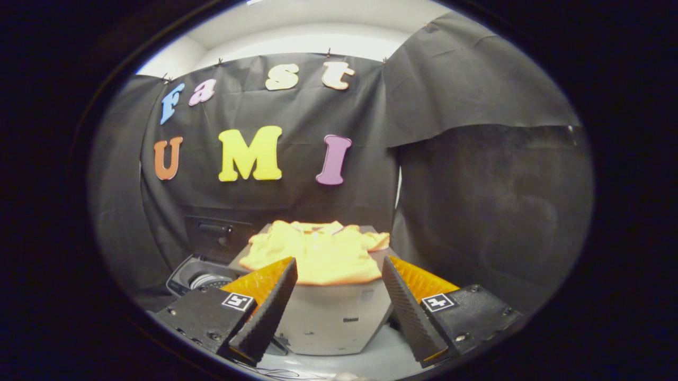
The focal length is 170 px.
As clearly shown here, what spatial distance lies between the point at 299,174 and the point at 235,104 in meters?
0.606

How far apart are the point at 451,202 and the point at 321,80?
93.5cm

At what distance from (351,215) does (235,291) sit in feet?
2.785

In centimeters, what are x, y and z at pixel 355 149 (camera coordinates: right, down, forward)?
(6.2, -25.6, 87.0)

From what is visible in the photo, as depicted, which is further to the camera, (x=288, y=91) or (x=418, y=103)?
(x=288, y=91)

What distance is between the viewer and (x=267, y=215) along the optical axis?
0.847 m

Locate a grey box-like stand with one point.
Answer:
[331,319]

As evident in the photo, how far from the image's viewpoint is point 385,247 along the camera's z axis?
38.9 centimetres

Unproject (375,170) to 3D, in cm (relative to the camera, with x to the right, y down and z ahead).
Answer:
(16.4, -12.6, 86.1)

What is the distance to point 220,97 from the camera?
0.624m

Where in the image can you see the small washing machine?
(204,278)

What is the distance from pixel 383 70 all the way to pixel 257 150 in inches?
36.22

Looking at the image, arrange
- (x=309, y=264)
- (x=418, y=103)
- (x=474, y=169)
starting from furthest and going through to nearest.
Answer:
(x=418, y=103)
(x=474, y=169)
(x=309, y=264)

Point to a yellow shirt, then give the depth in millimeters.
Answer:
(317, 252), 338 millimeters

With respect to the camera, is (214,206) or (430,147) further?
(214,206)

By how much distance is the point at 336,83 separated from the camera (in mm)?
761

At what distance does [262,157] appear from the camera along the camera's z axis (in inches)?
30.57

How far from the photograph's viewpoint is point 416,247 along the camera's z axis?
70.8cm

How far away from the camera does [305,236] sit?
414mm

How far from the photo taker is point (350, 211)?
2.988 feet
